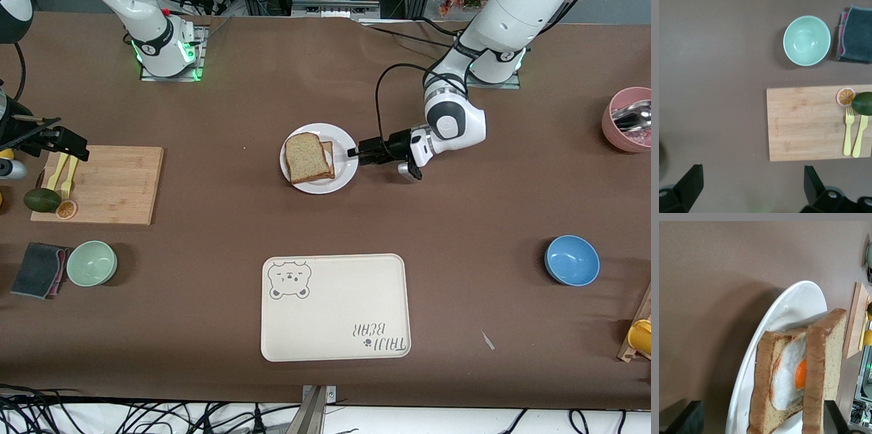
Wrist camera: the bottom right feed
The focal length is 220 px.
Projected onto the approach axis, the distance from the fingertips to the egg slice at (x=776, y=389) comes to 55 millimeters.
